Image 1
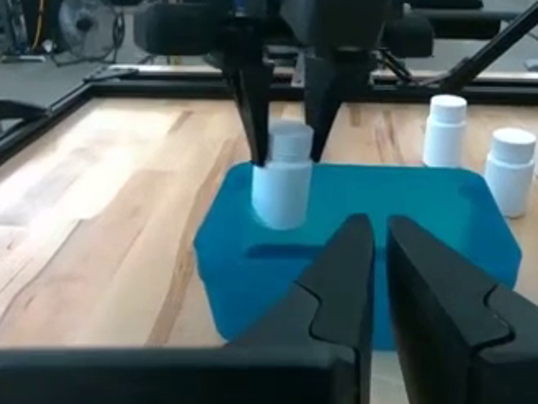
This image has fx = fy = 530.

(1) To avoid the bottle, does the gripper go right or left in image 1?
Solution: left
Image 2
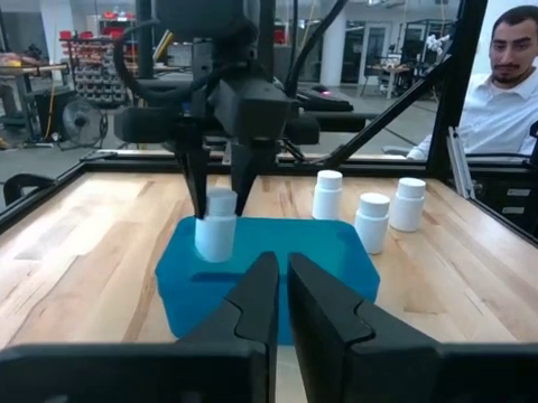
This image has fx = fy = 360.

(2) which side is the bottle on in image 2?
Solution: right
